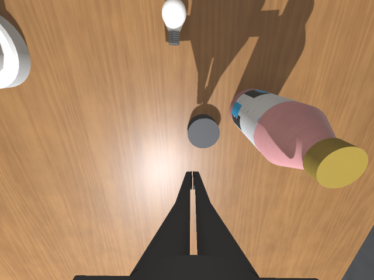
Measured against the claw, the cap at 203,131 lies right.
In the wrist camera view, aligning the jaws with the bulb at 173,19 takes a move of 0.022m to the left and 0.157m up.
For the fingers to point right at the cap at 203,131, the wrist-cam view says move up.
The gripper's remaining advance to be level with the bulb at 173,19 is 0.056m.
The cap at 203,131 lies ahead of the gripper tips, along the gripper axis, by 0.065m.
